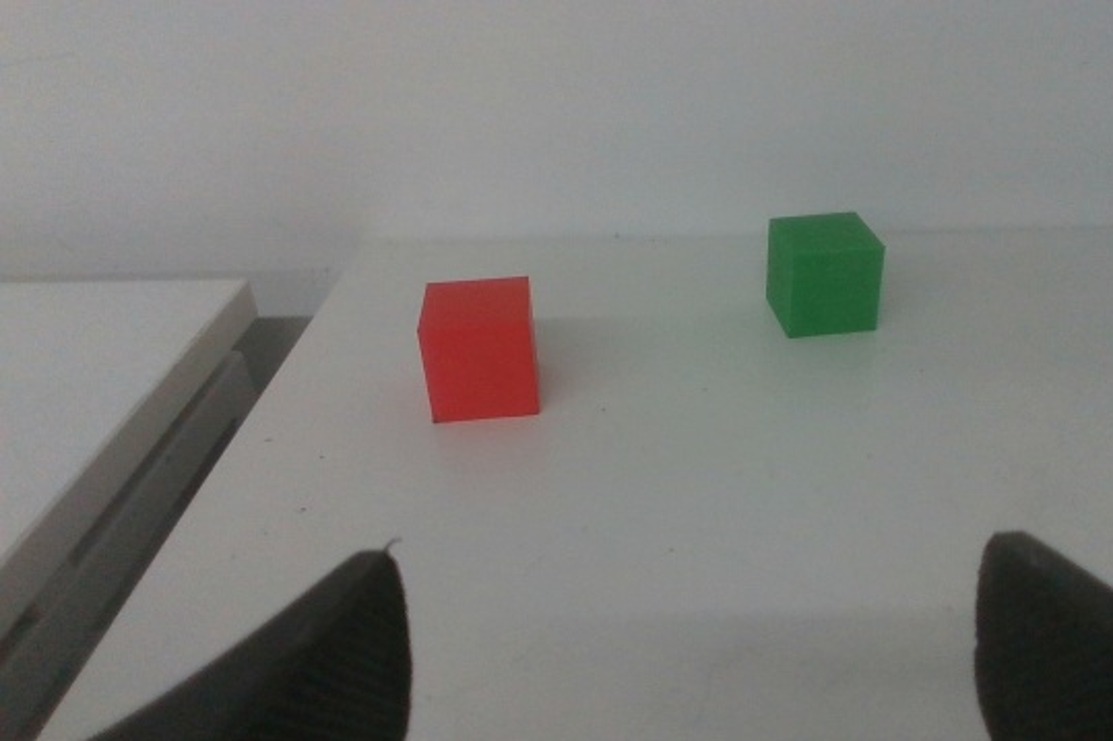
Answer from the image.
<question>Width of the green cube at 822,246 please. Measure in cm. Number only.</question>
<answer>6.1</answer>
<question>Not the length, the width: how wide is the red cube at 475,323? Measure in cm. Number only.</question>
<answer>5.1</answer>
<question>How far off is the red cube at 475,323 from whoever took this picture? Measure in cm. Number only.</question>
<answer>43.2</answer>
<question>What's the distance from my viewpoint to the green cube at 822,246? Measure in cm. Number only.</question>
<answer>50.0</answer>
